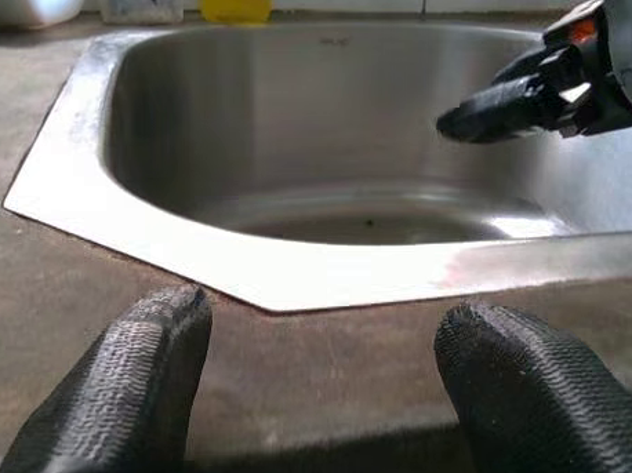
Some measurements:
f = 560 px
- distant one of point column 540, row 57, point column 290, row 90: point column 290, row 90
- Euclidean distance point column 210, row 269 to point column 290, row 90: 467 mm
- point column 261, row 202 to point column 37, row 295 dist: 475 mm
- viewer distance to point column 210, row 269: 141 mm
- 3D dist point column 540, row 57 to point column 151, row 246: 228 mm
